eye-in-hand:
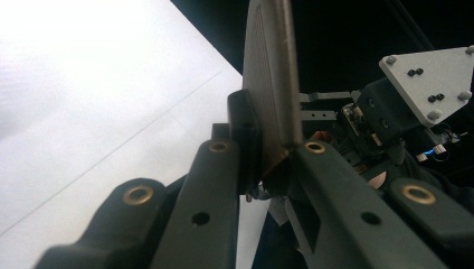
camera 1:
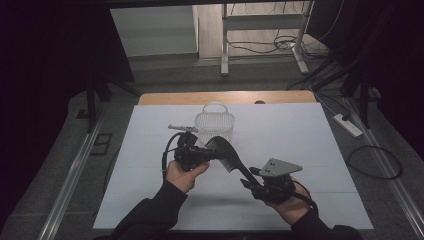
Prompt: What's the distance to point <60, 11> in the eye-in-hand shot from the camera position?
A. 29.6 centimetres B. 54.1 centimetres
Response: A. 29.6 centimetres

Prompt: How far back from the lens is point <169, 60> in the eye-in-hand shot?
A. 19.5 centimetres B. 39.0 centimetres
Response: B. 39.0 centimetres

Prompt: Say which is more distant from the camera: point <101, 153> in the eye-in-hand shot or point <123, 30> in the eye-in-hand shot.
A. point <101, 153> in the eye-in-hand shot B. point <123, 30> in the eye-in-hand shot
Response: B. point <123, 30> in the eye-in-hand shot

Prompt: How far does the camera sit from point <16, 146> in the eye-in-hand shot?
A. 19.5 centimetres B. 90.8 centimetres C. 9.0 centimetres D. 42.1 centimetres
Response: A. 19.5 centimetres

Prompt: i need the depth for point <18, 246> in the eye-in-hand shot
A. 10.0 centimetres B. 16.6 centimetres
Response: B. 16.6 centimetres

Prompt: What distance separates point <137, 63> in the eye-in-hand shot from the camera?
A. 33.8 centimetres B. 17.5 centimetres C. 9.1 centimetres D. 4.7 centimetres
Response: A. 33.8 centimetres

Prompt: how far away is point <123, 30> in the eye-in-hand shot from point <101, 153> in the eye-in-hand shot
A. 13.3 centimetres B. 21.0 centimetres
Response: B. 21.0 centimetres

